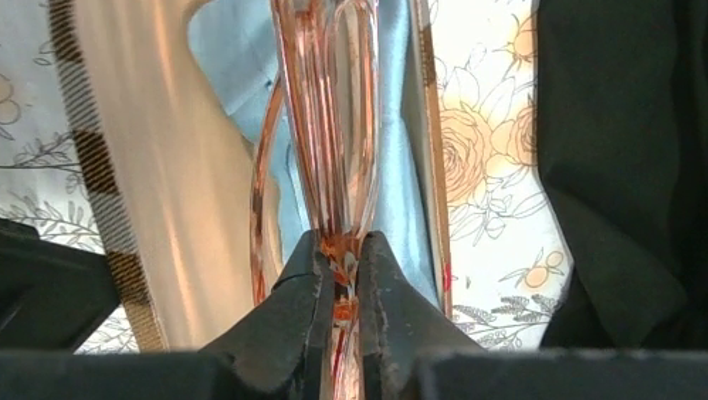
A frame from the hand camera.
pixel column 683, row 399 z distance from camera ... 3.2 cm
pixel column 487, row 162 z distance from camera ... 24.2 cm
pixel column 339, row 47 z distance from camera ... 11.8 cm
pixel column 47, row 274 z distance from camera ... 14.3 cm
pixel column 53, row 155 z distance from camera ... 19.1 cm
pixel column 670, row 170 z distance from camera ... 25.9 cm
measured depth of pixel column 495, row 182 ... 24.8 cm
